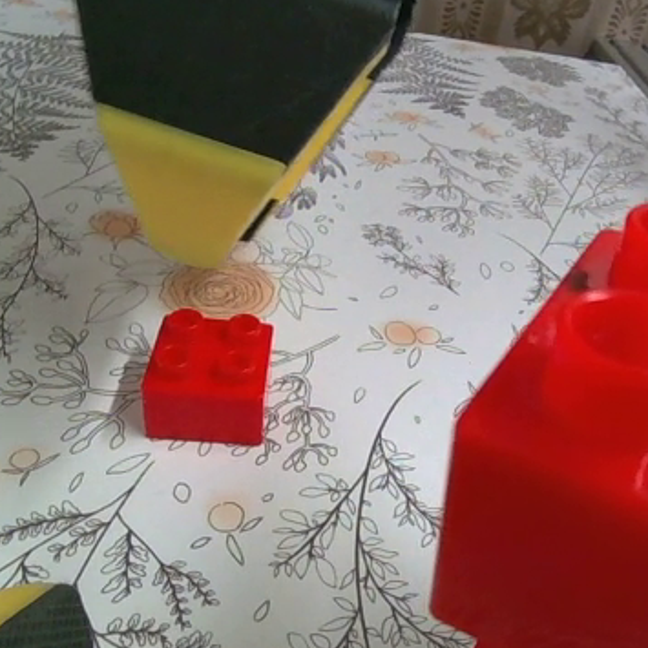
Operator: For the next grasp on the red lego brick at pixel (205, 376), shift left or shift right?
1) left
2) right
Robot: 1
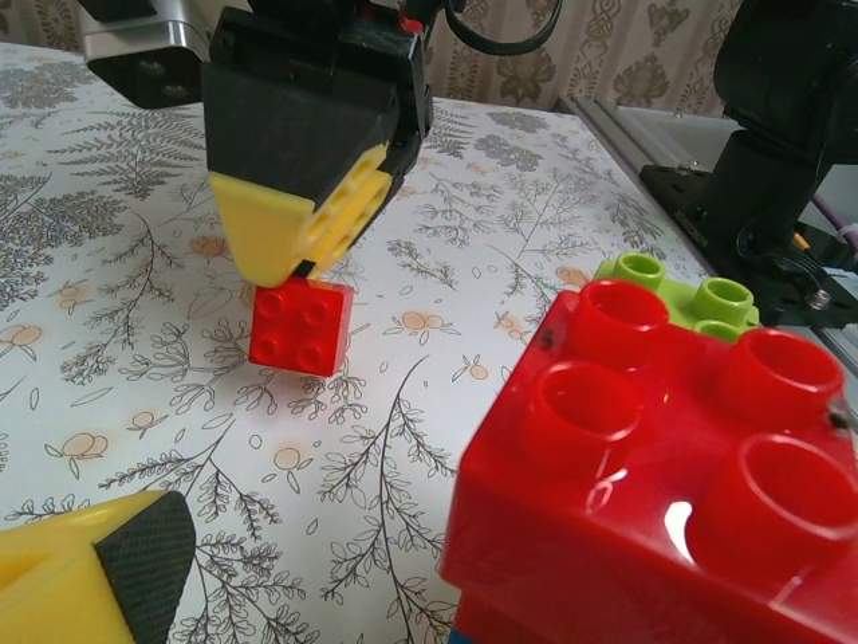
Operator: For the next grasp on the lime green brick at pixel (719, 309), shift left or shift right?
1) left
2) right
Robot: 2
